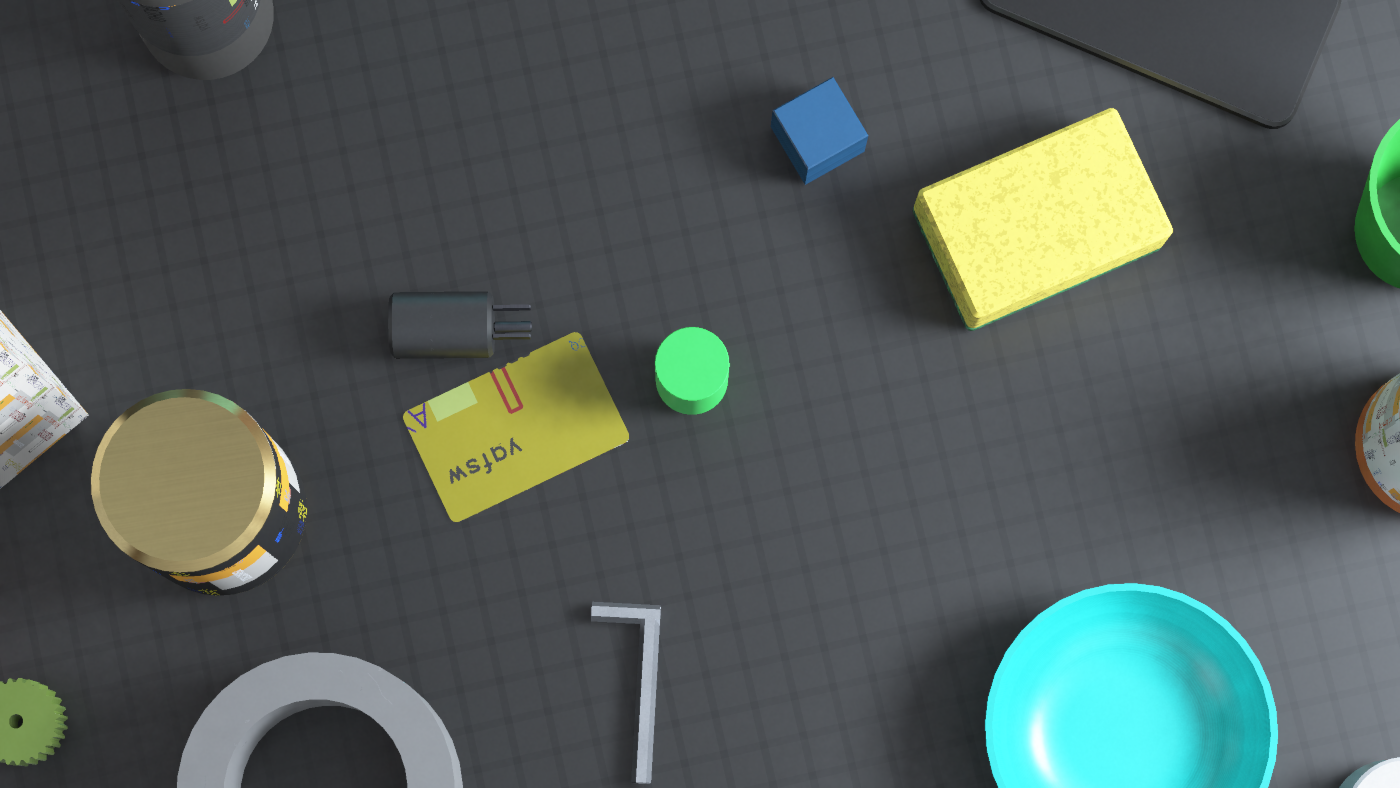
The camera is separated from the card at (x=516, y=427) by 133cm.
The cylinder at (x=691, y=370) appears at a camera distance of 129cm.
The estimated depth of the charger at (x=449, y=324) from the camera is 131cm.
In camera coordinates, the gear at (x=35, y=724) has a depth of 129cm.
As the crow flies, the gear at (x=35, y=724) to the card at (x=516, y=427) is 24cm.
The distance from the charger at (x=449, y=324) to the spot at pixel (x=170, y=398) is 14cm.
